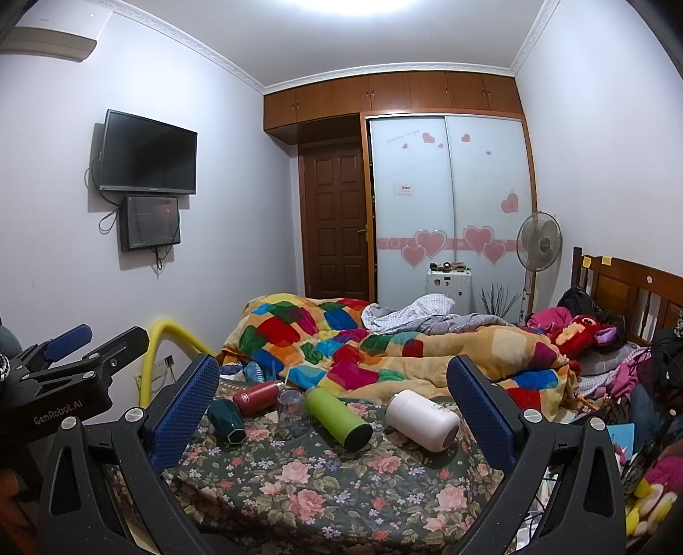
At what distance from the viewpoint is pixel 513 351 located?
72.5cm

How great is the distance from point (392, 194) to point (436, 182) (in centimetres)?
40.6

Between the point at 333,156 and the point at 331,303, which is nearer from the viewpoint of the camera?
the point at 331,303

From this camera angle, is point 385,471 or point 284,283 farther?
point 284,283

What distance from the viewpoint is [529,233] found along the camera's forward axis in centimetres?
154.6

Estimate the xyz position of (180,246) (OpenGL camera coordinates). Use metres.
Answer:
(-1.023, 0.203, -1.511)

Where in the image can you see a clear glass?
(290, 410)

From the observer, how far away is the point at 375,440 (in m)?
0.465

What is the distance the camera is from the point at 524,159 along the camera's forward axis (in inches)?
73.67

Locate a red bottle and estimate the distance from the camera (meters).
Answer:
[256,397], 0.560 meters

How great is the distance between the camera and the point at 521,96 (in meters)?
1.683

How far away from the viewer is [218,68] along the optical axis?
1594 millimetres

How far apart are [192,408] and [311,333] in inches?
42.63

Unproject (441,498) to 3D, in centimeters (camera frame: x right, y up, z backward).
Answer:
(16.6, -35.2, -30.6)

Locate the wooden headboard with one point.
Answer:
(633, 290)

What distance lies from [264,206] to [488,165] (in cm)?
215.3

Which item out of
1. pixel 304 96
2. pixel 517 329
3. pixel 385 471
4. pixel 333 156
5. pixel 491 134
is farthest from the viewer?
pixel 333 156

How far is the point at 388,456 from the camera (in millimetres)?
421

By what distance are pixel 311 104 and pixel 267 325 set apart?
2.238m

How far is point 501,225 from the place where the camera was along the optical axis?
6.737 ft

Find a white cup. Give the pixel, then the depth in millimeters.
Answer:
[421,421], 421 millimeters

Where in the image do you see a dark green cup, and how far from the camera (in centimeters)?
(228, 419), 46.1 centimeters

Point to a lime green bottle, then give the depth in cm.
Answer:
(337, 417), 47.3 cm
